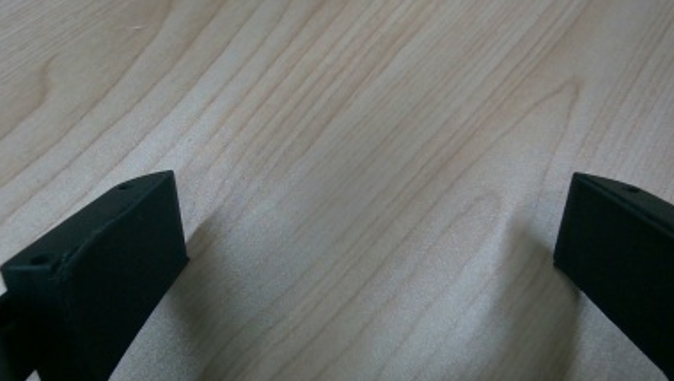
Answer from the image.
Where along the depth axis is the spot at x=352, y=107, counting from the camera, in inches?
4.4 in
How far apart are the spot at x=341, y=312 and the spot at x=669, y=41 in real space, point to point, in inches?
5.4 in
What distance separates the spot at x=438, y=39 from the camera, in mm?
123 mm
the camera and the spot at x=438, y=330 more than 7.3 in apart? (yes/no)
no
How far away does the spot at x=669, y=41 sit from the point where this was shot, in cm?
12.3 cm
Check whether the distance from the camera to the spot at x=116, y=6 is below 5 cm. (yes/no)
no
